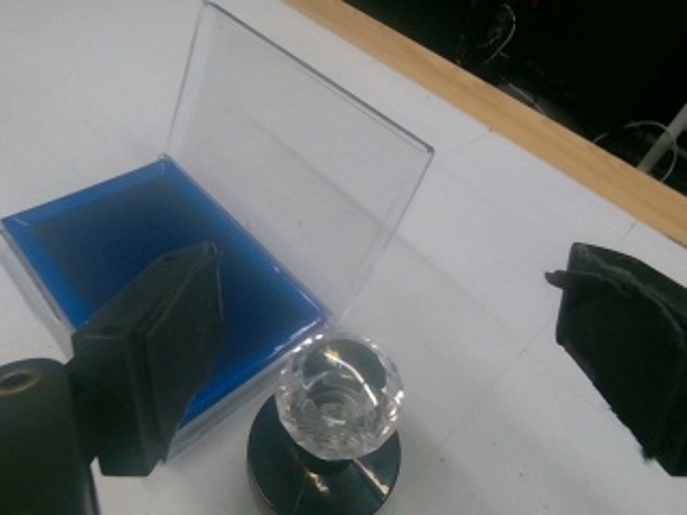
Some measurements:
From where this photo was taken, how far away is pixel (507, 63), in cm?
180.7 cm
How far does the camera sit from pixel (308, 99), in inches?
7.9 in
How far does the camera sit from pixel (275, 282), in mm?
211 mm
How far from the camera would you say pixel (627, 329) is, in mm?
77 mm
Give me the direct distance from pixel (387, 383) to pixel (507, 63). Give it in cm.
196.8 cm
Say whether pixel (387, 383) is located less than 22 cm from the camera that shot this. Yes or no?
yes
